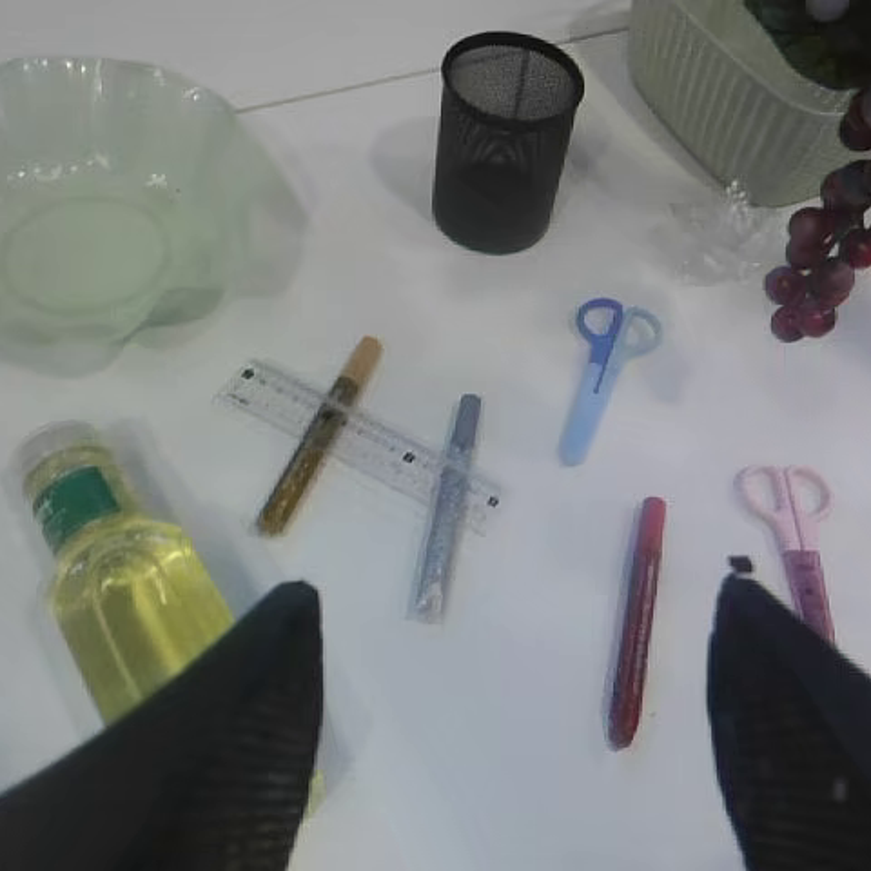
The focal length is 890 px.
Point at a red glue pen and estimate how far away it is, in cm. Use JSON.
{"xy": [634, 619], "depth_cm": 43.5}
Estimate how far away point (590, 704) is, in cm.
41.9
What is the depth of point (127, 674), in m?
0.348
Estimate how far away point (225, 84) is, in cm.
62.8
